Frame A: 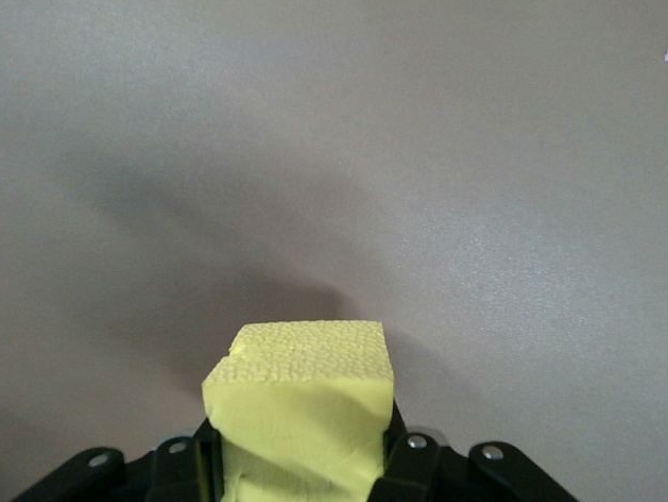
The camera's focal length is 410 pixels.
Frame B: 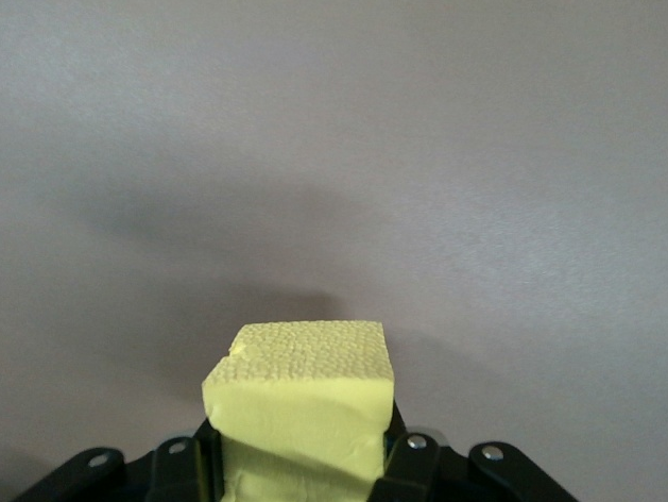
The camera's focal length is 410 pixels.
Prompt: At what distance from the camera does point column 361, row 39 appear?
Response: 20.6 centimeters

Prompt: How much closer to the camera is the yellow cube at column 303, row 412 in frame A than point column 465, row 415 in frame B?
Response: 10.1 centimeters

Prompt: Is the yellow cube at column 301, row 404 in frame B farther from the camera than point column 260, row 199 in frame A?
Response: nope

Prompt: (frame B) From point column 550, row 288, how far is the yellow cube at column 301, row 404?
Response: 15.5 centimeters

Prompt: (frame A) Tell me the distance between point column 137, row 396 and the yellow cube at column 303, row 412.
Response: 14.4 centimeters

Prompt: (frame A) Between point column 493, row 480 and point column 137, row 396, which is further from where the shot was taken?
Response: point column 137, row 396

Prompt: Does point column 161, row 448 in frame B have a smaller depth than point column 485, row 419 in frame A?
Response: yep

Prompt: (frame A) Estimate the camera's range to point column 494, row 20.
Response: 19.5 centimeters

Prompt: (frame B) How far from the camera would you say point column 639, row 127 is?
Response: 20.1 centimeters

